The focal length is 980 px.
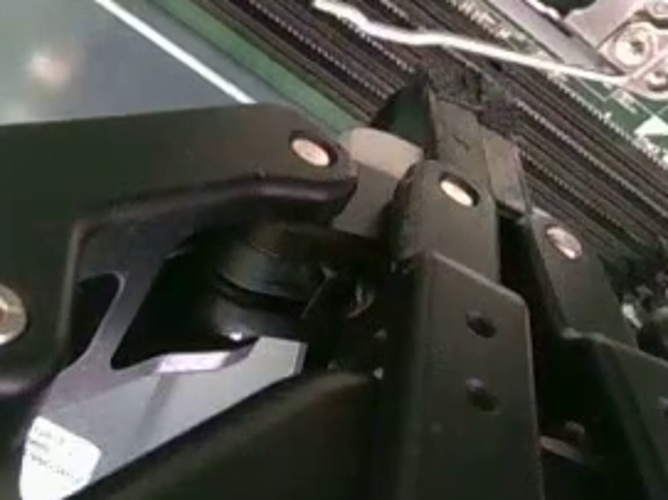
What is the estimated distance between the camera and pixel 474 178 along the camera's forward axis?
124 millimetres

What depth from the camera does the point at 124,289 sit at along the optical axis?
0.096 m

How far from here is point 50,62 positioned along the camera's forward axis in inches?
7.92

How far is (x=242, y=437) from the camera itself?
0.252ft

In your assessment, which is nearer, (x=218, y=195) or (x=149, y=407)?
(x=218, y=195)

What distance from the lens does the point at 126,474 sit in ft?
0.234

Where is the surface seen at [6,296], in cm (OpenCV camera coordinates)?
(-2.4, 0.3, 7.3)

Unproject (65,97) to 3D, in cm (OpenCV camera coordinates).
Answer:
(-5.4, -3.1, 19.9)

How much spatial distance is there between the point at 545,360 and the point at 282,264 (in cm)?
3.0

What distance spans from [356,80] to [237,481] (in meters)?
0.160

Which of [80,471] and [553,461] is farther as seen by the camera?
[80,471]

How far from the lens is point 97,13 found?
21.5 centimetres

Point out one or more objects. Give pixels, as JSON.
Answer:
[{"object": "thin wire lever", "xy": [449, 38]}]

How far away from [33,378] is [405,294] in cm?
3.7

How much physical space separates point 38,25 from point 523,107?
10.6 cm

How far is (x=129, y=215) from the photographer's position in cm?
8.8

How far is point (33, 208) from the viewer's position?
0.082 m

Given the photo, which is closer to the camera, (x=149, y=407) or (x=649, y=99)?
(x=149, y=407)
